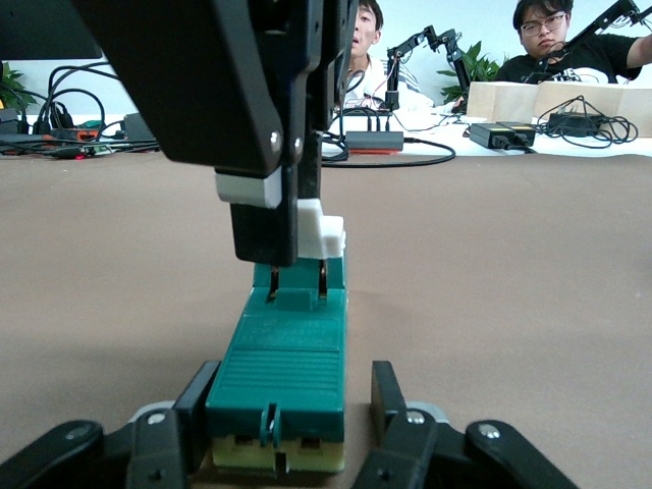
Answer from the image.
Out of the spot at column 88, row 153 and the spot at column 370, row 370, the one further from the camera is the spot at column 88, row 153.
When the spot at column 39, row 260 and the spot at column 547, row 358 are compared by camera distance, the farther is the spot at column 39, row 260.
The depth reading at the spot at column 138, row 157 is 0.615m.
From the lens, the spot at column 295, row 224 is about 0.145m away.
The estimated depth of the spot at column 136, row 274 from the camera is 0.262m.
